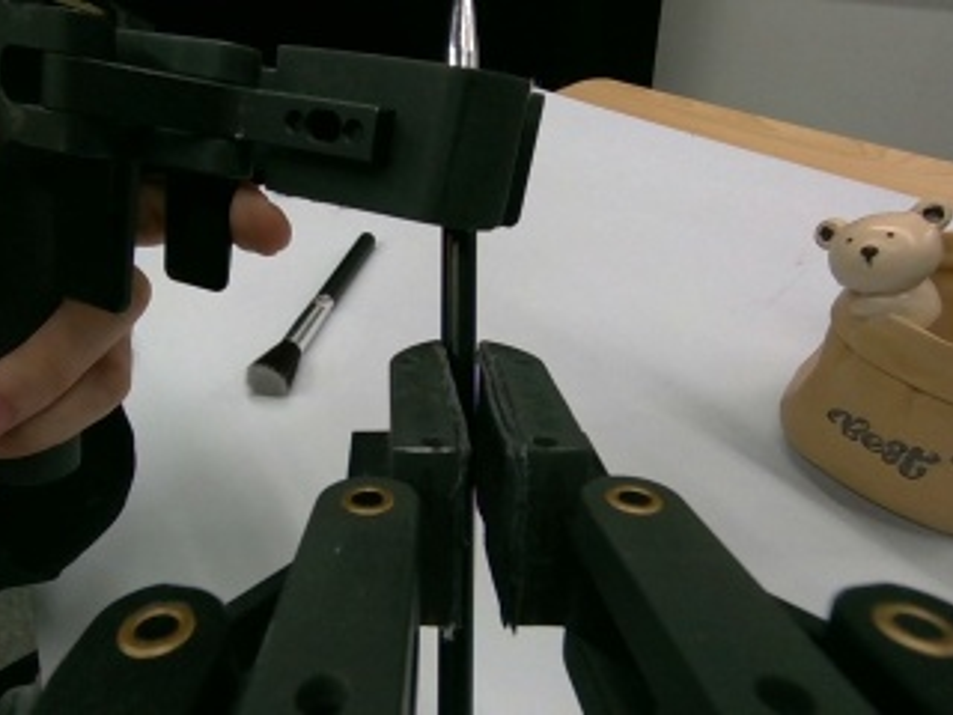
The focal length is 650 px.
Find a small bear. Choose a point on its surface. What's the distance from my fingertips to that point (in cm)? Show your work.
Where the fingertips would meet: pixel (454, 395), depth ≈ 11.2 cm
Small bear: pixel (885, 245), depth ≈ 18.8 cm
Forward = object depth - fingertip depth = 18.8 - 11.2 = 7.6 cm
Right of the fingertips ≈ 13.3 cm
Down from the fingertips ≈ -3.9 cm
Distance = sqrt(forward^2 + right^2 + down^2) = sqrt(7.6^2 + 13.3^2 + (-3.9)^2) = 15.8 cm
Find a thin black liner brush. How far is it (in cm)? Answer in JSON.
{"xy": [272, 373], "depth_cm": 32.9}
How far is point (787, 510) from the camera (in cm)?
23.7
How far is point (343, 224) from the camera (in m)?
0.465
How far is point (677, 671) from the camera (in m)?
0.048
